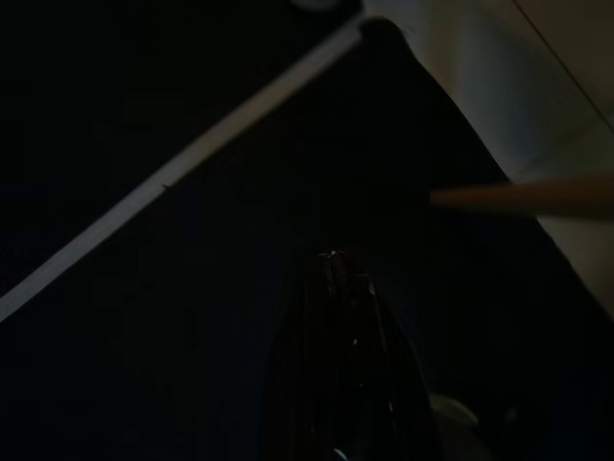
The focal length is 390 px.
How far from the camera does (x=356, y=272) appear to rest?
9.4 cm

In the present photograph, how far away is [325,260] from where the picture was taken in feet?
0.322

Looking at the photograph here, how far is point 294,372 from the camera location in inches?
2.94
